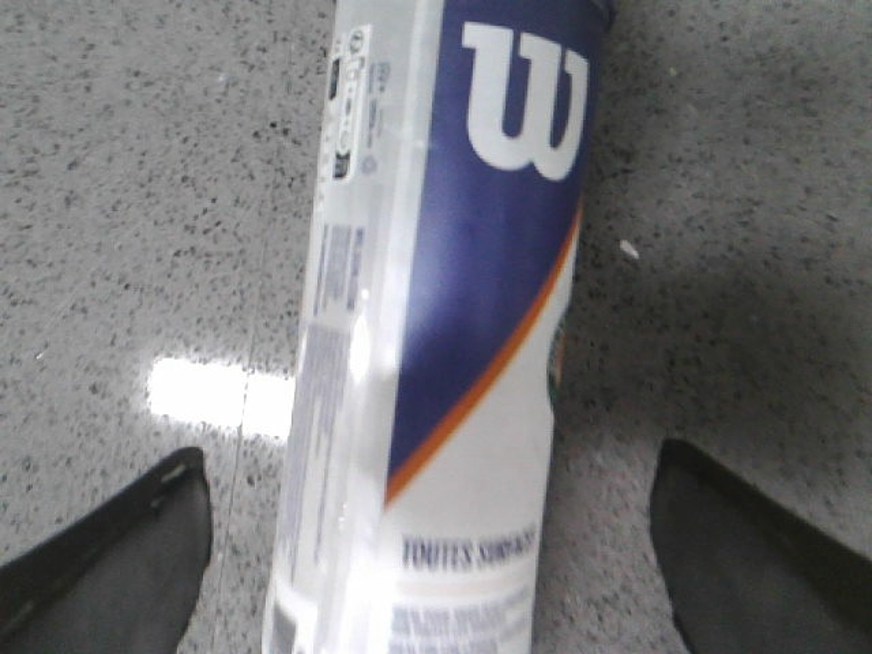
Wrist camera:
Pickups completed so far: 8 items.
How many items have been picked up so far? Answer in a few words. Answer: 8 items
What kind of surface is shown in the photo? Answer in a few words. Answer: A shiny grey speckled surface
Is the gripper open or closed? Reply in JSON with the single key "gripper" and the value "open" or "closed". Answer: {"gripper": "open"}
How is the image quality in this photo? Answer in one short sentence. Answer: The image is somewhat blurry, with a bright glare reflected off the surface.
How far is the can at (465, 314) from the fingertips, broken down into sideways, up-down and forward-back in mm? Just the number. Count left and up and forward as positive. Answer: -5, 15, 49
